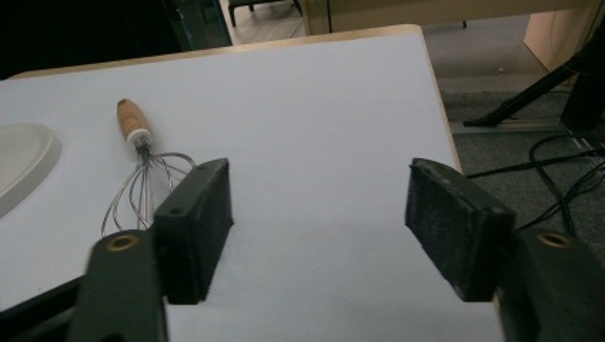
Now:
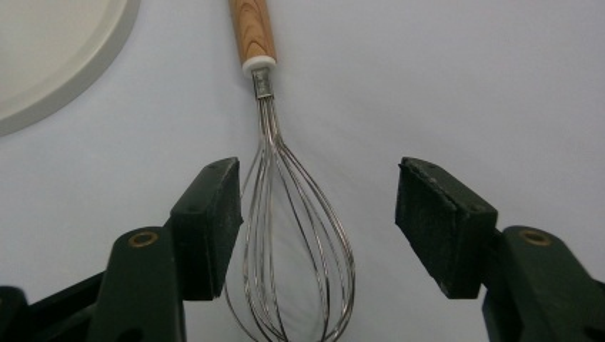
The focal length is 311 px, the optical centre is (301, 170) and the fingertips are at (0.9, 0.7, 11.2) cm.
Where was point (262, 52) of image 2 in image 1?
[138, 128]
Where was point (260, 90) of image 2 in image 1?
[139, 145]
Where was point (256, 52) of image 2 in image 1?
[133, 129]
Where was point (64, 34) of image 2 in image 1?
out of view
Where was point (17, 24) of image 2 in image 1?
out of view
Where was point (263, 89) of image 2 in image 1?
[141, 144]
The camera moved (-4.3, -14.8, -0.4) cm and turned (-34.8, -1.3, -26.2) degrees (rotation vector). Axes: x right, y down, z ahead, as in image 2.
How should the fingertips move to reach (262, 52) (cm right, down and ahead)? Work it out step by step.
In image 1: (138, 128)
Lens distortion: small
Corrected for the turn = (138, 128) rotated by (34.8, 1.3, 26.2) degrees = (182, -219)
Shift in y = -219 - 52 = -271 px
Pixels from centre = -219 - 170 = -389 px
Depth = (focal length × move down - pixels from centre × move ahead) / shift = (311 × (-14.8) - (-389) × (-0.4)) / (-271) = (-4602.8 - 155.6) / (-271) = -4758.4 / (-271) = 17.6 cm
Right of the camera = (x - centre x) × depth / focal length = (262 - 301) × 17.6 / 311 = -2.2 cm
Down from the camera = (y - centre y) × depth / focal length = (52 - 170) × 17.6 / 311 = -6.7 cm
From the fingertips = (right, down, depth) - fingertips = (-2.2, -6.7, 17.6) - (0.9, 0.7, 11.2) = (-3.1, -7.4, 6.4) cm
Between the fingers? no
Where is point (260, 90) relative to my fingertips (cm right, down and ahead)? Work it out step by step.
In image 1: (139, 145)
Lens distortion: small
Corrected for the turn = (139, 145) rotated by (34.8, 1.3, 26.2) degrees = (179, -185)
Shift in y = -185 - 90 = -275 px
Pixels from centre = -185 - 170 = -355 px
Depth = (focal length × move down - pixels from centre × move ahead) / shift = (311 × (-14.8) - (-355) × (-0.4)) / (-275) = (-4602.8 - 142) / (-275) = -4744.8 / (-275) = 17.3 cm
Right of the camera = (x - centre x) × depth / focal length = (260 - 301) × 17.3 / 311 = -2.3 cm
Down from the camera = (y - centre y) × depth / focal length = (90 - 170) × 17.3 / 311 = -4.5 cm
From the fingertips = (right, down, depth) - fingertips = (-2.3, -4.5, 17.3) - (0.9, 0.7, 11.2) = (-3.2, -5.2, 6.1) cm
Between the fingers? no
